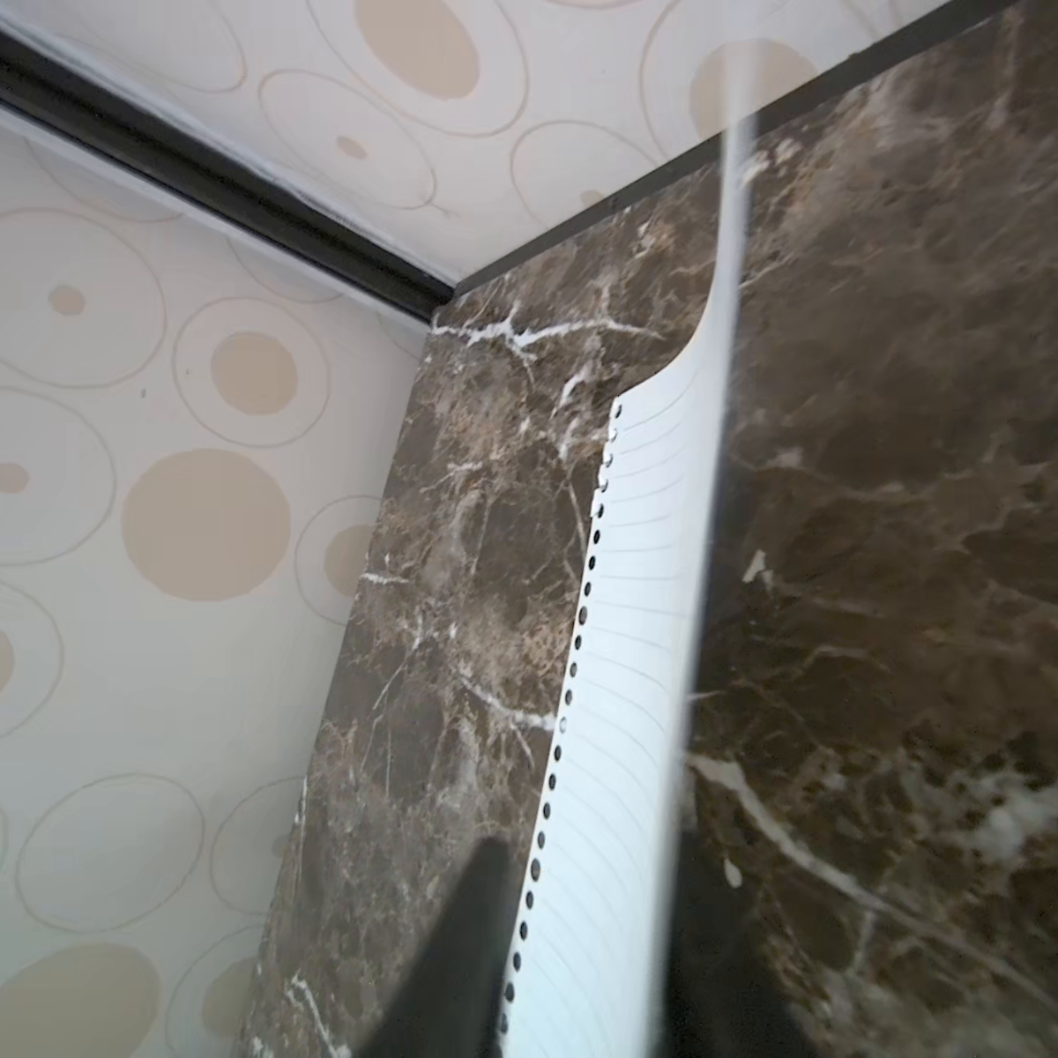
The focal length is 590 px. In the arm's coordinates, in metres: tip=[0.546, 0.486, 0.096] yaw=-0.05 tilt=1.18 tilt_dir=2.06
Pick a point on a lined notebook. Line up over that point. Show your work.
Lined notebook: pixel (619, 725)
Going straight down, the gripper lands at: (830, 858)
Gap right in the picture ~ -0.069 m
Gap up in the picture ~ 0.036 m
Picture right, in the arm's axes = (cos(yaw), sin(yaw)) = (cos(-0.05), sin(-0.05)) = (0.999, -0.050)
Picture up, in the arm's axes = (-sin(yaw), cos(yaw)) = (0.050, 0.999)
Move = gap right * picture right + gap up * picture up = -0.069 * (0.999, -0.050) + 0.036 * (0.050, 0.999) = (-0.067, 0.039) m
New position = tip + move = (0.546, 0.486) + (-0.067, 0.039) = (0.479, 0.525) m
Length of the move = sqrt((-0.067)**2 + 0.039**2) = 0.078 m
Lined up to begin with (within 0.02 m)? 0.078 >= 0.02, so no
